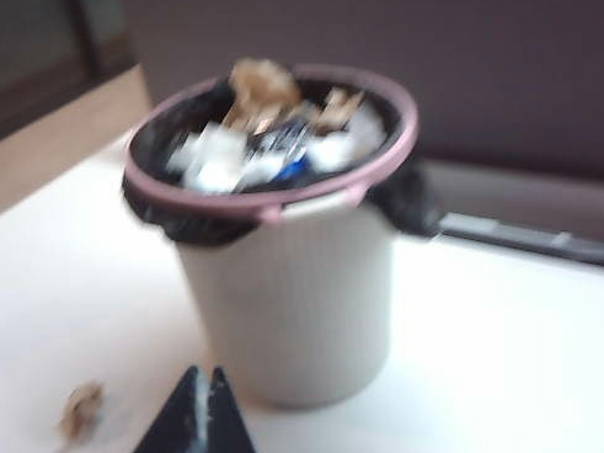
Operator: Say whether the full trash can located at (x=284, y=297) is less than 70 cm from the pincer tips.
Robot: Yes
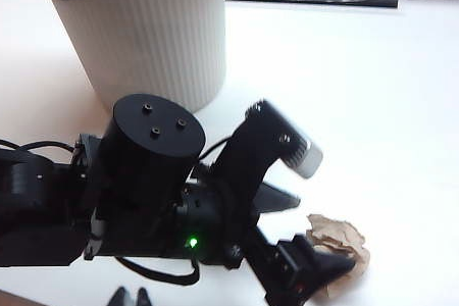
Operator: Say whether the trash can located at (x=155, y=26) is less than 88 cm from the pincer tips.
Robot: Yes
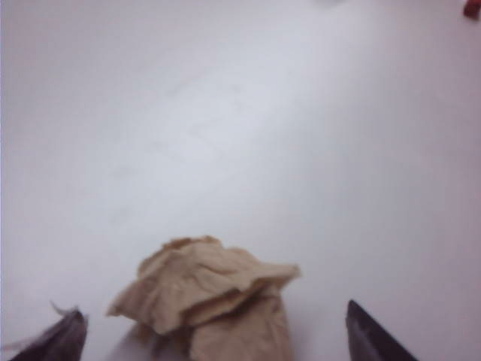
Operator: Say whether the wad located at (x=210, y=289) is less than 1 cm from the pincer tips.
Robot: No
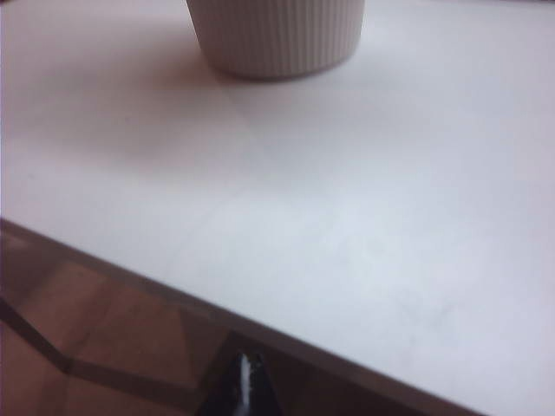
Operator: Say whether the trash can located at (x=276, y=39) is less than 18 cm from the pincer tips.
Robot: No
